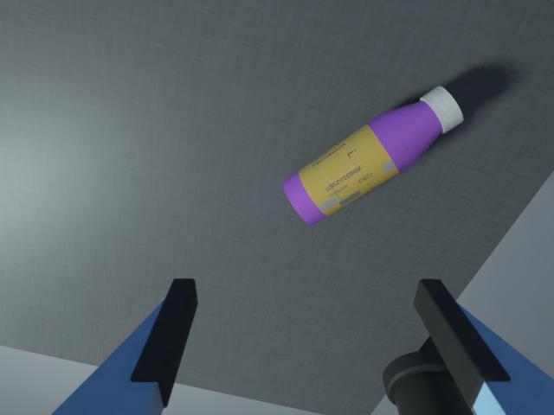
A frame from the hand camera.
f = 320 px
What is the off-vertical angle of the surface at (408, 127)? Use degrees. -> 55
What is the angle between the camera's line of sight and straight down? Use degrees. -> 28
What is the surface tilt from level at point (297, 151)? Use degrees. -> 0
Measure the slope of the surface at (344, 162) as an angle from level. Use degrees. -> 40
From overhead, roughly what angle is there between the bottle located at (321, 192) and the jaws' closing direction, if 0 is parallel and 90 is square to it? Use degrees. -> 38
